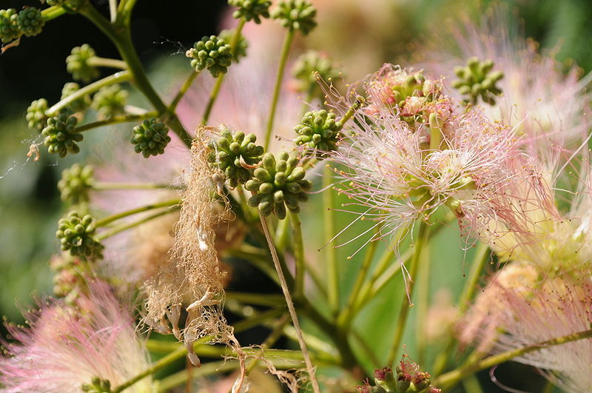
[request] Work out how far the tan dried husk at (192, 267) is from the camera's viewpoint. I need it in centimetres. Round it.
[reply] 18 centimetres
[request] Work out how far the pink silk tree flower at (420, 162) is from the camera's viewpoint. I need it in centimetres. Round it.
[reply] 19 centimetres
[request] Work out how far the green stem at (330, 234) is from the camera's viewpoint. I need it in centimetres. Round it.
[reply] 23 centimetres
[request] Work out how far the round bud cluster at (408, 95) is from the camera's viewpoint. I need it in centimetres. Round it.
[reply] 20 centimetres
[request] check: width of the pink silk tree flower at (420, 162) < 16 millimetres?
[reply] no
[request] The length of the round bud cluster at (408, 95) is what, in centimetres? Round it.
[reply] 2 centimetres
